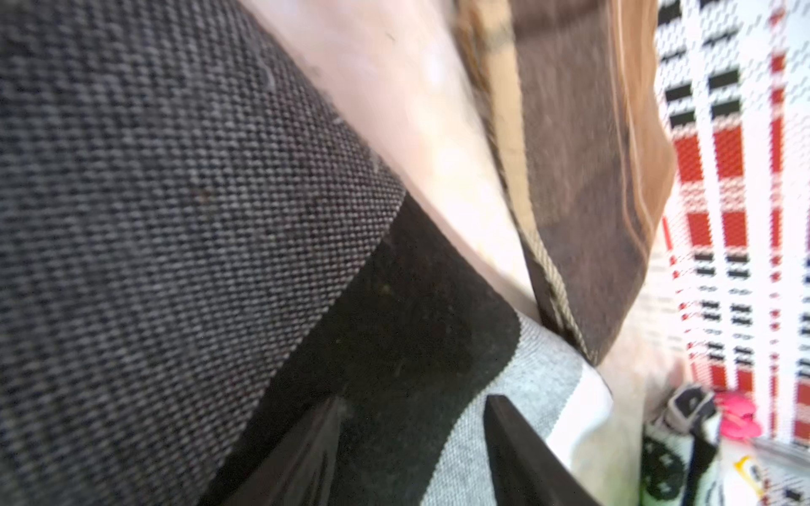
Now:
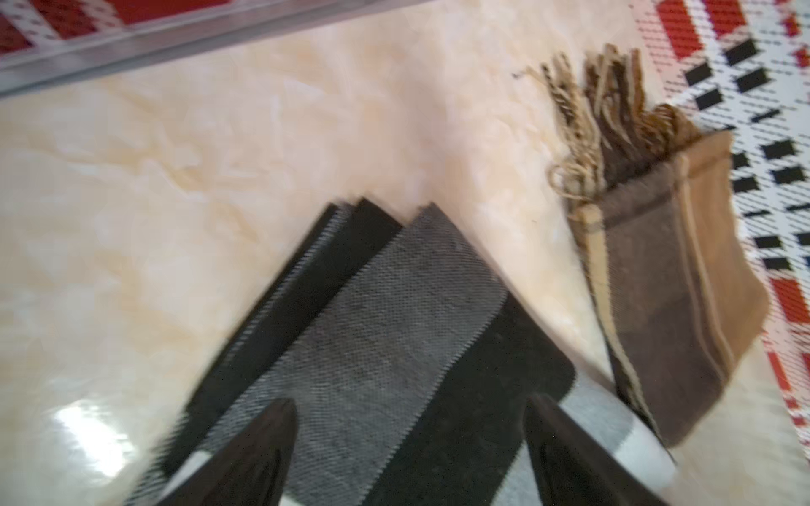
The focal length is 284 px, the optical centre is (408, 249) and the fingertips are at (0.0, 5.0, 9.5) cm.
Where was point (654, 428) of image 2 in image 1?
[580, 344]
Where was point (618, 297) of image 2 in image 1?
[539, 170]
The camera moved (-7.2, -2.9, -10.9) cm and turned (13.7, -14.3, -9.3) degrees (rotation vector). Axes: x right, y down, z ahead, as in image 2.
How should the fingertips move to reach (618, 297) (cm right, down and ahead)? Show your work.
In image 1: (539, 170)
Lens distortion: small, but non-square pixels can throw off triangulation
Depth ≈ 23.9 cm
Right of the camera ≈ 17.7 cm
Down from the camera ≈ 3.8 cm
Offset = (right, down, depth) - fingertips = (17.7, 3.8, 23.9) - (0.0, 5.0, 9.5) = (17.7, -1.2, 14.4) cm
Between the fingers? no
